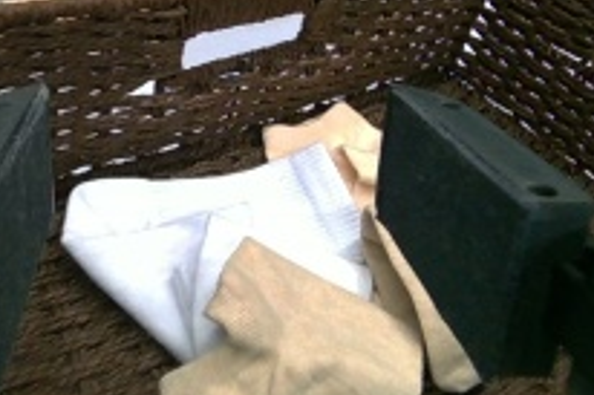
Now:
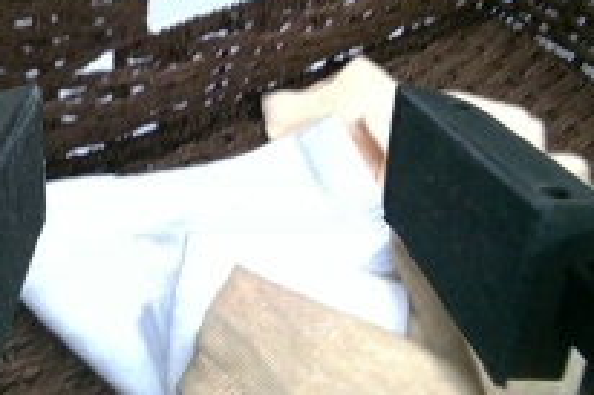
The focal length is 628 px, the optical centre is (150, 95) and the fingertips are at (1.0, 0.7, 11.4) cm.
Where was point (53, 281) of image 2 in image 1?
[103, 249]
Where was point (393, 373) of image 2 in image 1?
[359, 321]
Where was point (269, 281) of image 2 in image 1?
[270, 249]
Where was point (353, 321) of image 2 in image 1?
[330, 285]
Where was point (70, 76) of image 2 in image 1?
[122, 97]
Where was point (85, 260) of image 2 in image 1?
[127, 236]
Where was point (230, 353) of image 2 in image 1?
[243, 289]
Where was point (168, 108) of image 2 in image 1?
[189, 131]
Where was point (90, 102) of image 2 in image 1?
[134, 118]
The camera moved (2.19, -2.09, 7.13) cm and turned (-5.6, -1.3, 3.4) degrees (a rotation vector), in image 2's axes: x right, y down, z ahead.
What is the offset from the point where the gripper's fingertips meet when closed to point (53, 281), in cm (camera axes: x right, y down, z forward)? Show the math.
In image 1: (103, 249)
Lens distortion: small
Corrected for the turn = (103, 249) rotated by (5.6, 1.3, -3.4) degrees = (125, 187)
Disparity in y = 187 - 281 = -94 px
Pixels from centre = 187 - 95 = 92 px
Depth = (focal length * move down - pixels from centre * move ahead) / disparity = (628 * (-2.09) - 92 * 7.13) / (-94) = (-1312.52 - 655.96) / (-94) = -1968.48 / (-94) = 20.9 cm
Right of the camera = (x - centre x) * depth / focal length = (53 - 150) * 20.9 / 628 = -3.2 cm
Down from the camera = (y - centre y) * depth / focal length = (281 - 95) * 20.9 / 628 = 6.2 cm
From the fingertips = (right, down, depth) - fingertips = (-3.2, 6.2, 20.9) - (1.0, 0.7, 11.4) = (-4.2, 5.5, 9.5) cm
If I closed now, would that point be between the fingertips? no
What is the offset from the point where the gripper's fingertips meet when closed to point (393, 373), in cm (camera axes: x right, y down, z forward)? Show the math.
In image 1: (359, 321)
Lens distortion: small
Corrected for the turn = (359, 321) rotated by (5.6, 1.3, -3.4) degrees = (380, 243)
Disparity in y = 243 - 373 = -130 px
Pixels from centre = 243 - 95 = 148 px
Depth = (focal length * move down - pixels from centre * move ahead) / disparity = (628 * (-2.09) - 148 * 7.13) / (-130) = (-1312.52 - 1055.24) / (-130) = -2367.76 / (-130) = 18.2 cm
Right of the camera = (x - centre x) * depth / focal length = (393 - 150) * 18.2 / 628 = 7.0 cm
Down from the camera = (y - centre y) * depth / focal length = (373 - 95) * 18.2 / 628 = 8.1 cm
From the fingertips = (right, down, depth) - fingertips = (7.0, 8.1, 18.2) - (1.0, 0.7, 11.4) = (6.0, 7.4, 6.8) cm
If I closed now, would that point be between the fingertips? no
